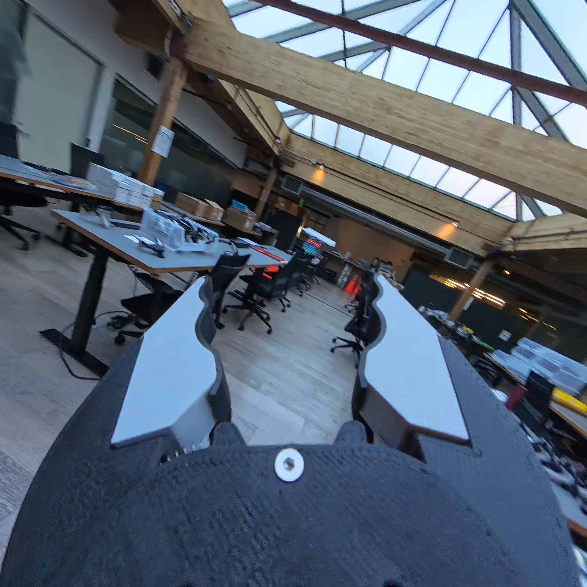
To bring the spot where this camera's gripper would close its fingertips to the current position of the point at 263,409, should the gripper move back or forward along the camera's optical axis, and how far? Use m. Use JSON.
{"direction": "forward", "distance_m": 1.699}

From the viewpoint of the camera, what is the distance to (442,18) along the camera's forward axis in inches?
177.67

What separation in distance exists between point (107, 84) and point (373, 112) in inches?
178.46

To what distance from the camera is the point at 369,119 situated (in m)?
3.269

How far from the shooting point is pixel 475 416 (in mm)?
63

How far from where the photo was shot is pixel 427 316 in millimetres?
3647

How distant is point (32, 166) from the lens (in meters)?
2.356

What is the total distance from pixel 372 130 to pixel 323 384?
3303 mm

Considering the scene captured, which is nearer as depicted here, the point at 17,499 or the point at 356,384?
the point at 356,384

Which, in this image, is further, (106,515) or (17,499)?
(17,499)

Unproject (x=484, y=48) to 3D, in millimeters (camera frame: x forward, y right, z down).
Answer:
(4602, 3573, -4573)

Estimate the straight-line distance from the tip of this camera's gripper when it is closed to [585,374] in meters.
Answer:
4.969

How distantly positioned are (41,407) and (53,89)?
5.000m

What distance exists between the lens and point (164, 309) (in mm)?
1611

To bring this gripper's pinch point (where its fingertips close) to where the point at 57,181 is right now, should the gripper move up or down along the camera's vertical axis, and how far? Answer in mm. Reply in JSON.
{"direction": "up", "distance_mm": 1022}

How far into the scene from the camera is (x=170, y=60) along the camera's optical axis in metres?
3.886

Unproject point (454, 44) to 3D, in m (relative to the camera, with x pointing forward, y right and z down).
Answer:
(4.771, 3.124, -4.818)

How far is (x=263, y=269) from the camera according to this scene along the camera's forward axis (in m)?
2.769

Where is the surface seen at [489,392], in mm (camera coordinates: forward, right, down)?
(68, 54, 27)

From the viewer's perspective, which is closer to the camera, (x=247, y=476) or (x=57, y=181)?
(x=247, y=476)

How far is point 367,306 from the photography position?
320.0cm

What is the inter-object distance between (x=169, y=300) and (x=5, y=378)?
862mm

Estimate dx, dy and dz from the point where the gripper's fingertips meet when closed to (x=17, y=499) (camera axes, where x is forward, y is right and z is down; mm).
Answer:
(752, -1012, 770)

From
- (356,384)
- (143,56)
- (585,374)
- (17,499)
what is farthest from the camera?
(143,56)

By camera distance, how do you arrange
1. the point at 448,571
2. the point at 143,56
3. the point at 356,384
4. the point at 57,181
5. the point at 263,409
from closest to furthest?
the point at 448,571, the point at 356,384, the point at 263,409, the point at 57,181, the point at 143,56

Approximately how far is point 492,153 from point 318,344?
10.566 ft

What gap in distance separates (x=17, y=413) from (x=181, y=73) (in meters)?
4.896
